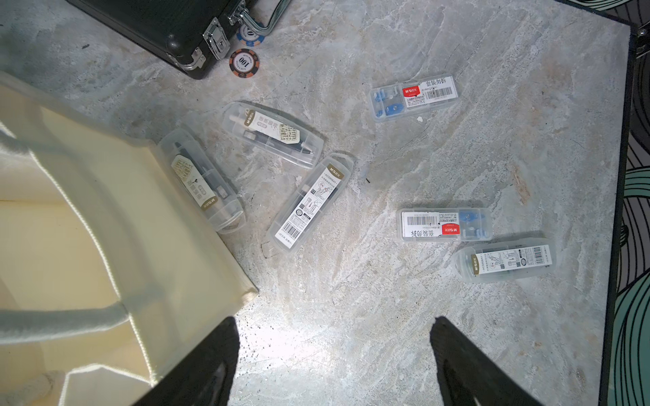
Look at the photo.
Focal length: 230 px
[request] Compute the depth of point [432, 297] in camera coordinates. Report lengths in metres.
[reply] around 0.310 metres
[request] Find the depth of point [128, 264]. Report lengths in metres.
[reply] around 0.156 metres
[request] Depth ordering question: point [512, 286] in front of point [529, 34] relative to the camera?
[reply] yes
[request] Range to point [92, 224]? Report lengths in metres.
[reply] around 0.147 metres
[request] I'd like the distance from the camera to point [584, 369]. Report lengths in metres.
[reply] around 0.319 metres
[request] How far off is point [599, 144] from whoever took this picture? Report lengths in metres.
[reply] around 0.366 metres
